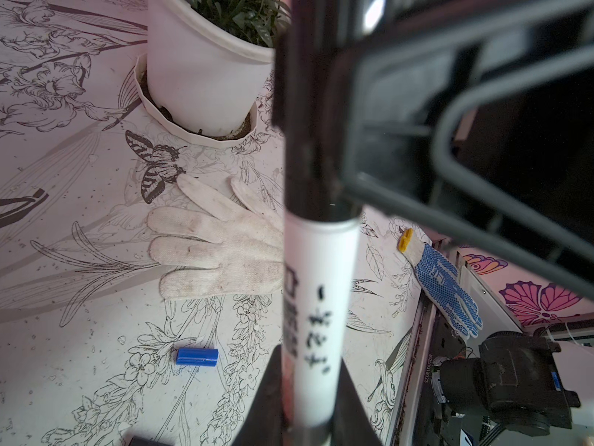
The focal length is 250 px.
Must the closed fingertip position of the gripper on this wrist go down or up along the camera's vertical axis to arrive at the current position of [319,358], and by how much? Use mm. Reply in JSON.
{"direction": "up", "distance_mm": 23}

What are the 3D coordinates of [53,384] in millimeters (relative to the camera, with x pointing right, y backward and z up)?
(-174, -187, -108)

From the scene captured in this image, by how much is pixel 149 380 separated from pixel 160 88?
11.08 inches

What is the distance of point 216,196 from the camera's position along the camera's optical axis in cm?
31.1

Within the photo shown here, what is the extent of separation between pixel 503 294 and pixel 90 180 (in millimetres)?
761

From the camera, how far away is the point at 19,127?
0.243 m

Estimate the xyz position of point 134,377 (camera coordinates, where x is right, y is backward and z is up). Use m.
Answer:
(-0.131, -0.211, -0.117)

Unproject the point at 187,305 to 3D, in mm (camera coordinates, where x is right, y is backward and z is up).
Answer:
(-107, -251, -75)

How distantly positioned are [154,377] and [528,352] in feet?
1.257

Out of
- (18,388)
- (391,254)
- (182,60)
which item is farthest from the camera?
(391,254)

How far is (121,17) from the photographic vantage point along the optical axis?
0.363m

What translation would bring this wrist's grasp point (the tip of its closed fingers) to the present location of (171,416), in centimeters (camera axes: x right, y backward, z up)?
(-10.6, -11.6, -9.9)

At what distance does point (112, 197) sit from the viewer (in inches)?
10.15

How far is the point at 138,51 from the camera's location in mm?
352

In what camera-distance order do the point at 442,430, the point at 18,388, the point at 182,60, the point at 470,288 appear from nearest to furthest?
the point at 18,388
the point at 182,60
the point at 442,430
the point at 470,288

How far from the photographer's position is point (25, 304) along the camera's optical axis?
0.197 meters

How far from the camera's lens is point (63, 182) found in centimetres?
24.2

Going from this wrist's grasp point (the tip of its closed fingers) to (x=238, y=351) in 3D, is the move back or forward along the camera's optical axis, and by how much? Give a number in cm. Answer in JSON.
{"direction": "forward", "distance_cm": 16.0}

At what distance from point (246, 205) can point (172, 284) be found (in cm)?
12.1

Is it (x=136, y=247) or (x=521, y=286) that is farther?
(x=521, y=286)

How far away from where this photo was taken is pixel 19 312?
194 millimetres

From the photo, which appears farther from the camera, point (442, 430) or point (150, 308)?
point (442, 430)

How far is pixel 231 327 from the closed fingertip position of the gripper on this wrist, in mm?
188

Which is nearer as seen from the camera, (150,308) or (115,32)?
(150,308)

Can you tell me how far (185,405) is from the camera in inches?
8.62

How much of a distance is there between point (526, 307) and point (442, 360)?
1.114ft

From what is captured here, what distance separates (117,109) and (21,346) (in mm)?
237
